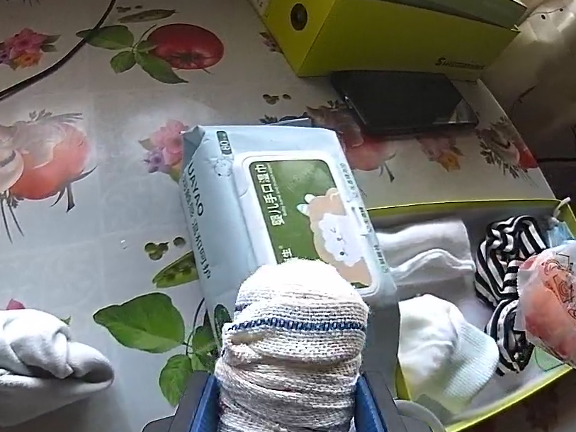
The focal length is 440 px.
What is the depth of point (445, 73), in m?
0.441
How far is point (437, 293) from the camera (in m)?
0.307
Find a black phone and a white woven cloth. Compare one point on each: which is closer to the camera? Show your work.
Black phone: pixel (389, 102), depth ≈ 37.9 cm
White woven cloth: pixel (286, 371), depth ≈ 10.8 cm
Depths: 10.8 < 37.9
Closer: white woven cloth
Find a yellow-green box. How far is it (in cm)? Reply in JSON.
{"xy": [326, 28], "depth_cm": 31.7}
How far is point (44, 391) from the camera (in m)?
0.176
